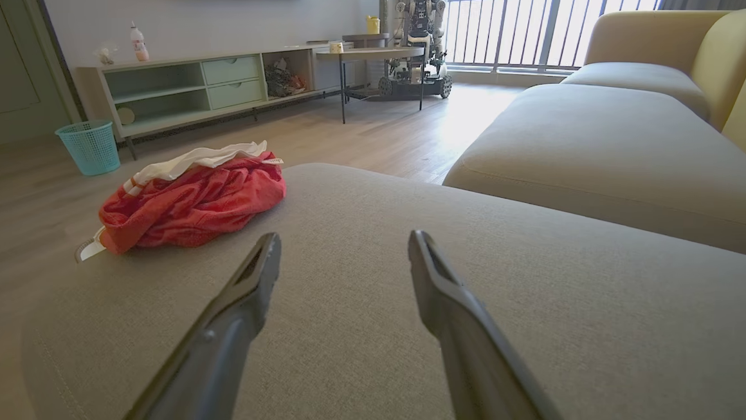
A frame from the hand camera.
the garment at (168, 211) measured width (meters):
0.098
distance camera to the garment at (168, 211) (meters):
0.340
